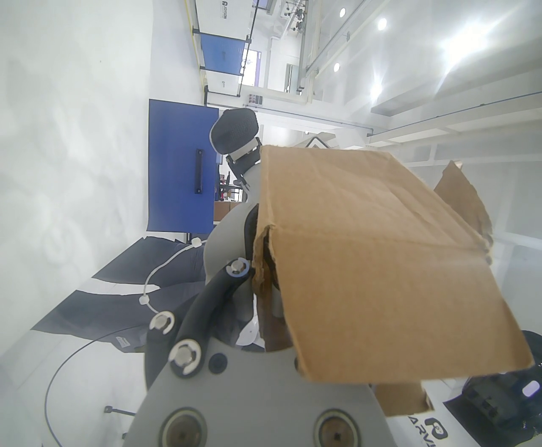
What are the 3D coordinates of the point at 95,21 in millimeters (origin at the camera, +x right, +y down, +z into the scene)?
(-248, -299, 263)

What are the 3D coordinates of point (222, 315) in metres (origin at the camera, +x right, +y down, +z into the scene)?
(-0.016, 0.036, 0.079)

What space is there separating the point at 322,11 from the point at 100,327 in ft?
24.848

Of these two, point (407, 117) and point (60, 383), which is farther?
point (407, 117)

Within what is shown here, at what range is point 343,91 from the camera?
18.894 ft

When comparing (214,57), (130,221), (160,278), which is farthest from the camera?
(214,57)

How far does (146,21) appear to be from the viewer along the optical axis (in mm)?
433

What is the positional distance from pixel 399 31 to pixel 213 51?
3.871 m

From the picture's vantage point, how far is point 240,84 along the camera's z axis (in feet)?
17.333

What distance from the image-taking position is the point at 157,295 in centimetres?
69.6

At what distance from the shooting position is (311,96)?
19.580 feet

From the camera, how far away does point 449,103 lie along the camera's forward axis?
3933 millimetres

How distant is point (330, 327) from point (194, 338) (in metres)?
0.044

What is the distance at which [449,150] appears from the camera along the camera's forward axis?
4299mm

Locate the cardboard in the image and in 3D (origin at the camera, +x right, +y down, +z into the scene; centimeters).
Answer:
(373,271), at (3.9, 1.7, 7.1)

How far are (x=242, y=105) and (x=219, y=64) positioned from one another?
1516 millimetres

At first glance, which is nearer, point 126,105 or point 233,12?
point 126,105

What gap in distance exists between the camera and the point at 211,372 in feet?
0.191
